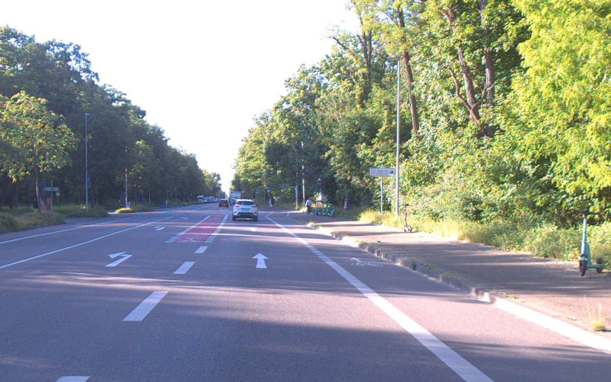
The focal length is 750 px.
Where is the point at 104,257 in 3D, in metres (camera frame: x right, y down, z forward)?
(-5.22, 1.63, 19.06)

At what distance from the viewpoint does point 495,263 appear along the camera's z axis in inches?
688

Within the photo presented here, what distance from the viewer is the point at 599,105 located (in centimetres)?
1780

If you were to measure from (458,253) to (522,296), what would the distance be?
8.75 meters

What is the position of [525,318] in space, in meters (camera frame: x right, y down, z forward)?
(3.01, 1.66, 10.40)

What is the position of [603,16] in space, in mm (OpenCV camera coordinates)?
(6507, -3638, 16793)

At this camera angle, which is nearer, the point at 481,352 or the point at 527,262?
the point at 481,352

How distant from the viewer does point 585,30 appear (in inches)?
610

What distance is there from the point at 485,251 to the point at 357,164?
30537 millimetres

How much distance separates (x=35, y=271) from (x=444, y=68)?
92.3ft

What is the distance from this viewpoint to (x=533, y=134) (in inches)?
879

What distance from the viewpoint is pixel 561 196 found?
21.6 m

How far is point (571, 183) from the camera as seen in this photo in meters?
17.6

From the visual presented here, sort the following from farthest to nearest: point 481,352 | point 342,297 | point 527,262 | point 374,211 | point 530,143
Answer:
point 374,211 > point 530,143 > point 527,262 > point 342,297 > point 481,352

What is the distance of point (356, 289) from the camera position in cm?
1326

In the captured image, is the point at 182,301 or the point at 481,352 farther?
the point at 182,301

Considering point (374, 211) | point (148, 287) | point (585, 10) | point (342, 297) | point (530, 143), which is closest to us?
point (342, 297)

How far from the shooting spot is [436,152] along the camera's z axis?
119 ft

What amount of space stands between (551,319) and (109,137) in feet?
191

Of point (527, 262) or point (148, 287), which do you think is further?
point (527, 262)

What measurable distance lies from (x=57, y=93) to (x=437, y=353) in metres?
69.3

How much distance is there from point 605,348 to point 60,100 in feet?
216

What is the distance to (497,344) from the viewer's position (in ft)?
27.2
